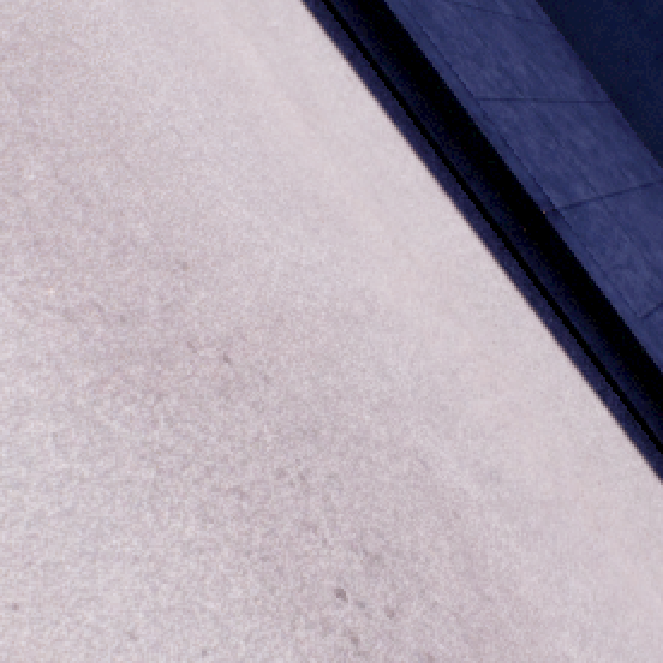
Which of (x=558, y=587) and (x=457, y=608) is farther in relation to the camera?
(x=558, y=587)

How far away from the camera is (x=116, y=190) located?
167 inches

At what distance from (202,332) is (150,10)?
251 centimetres

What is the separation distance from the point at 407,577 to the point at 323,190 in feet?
9.05

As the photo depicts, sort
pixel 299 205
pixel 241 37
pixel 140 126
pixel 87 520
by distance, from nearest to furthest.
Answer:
pixel 87 520
pixel 140 126
pixel 299 205
pixel 241 37

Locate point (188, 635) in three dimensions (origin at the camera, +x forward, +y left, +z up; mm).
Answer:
(2894, 548, -1183)

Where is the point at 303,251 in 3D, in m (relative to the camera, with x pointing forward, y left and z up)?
(4.87, 0.14, 0.44)

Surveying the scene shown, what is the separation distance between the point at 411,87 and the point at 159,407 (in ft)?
15.1

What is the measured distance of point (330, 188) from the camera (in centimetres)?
548

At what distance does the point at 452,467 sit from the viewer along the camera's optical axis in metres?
4.43

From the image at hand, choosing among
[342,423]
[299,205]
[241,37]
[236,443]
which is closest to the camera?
[236,443]

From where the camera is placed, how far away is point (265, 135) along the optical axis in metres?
5.39

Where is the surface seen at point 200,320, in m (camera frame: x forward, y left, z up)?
(4.00, 0.63, 0.01)

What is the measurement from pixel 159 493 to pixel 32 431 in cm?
53

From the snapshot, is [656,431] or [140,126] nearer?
[140,126]

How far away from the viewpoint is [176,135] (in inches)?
190

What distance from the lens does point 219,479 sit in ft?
11.3

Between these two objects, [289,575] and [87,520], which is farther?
[289,575]

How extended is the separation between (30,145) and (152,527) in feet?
6.61

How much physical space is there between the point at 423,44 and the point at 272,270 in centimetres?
363

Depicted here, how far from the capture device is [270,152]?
17.4 feet

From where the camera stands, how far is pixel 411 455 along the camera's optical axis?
4289mm

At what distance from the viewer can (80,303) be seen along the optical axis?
364 cm
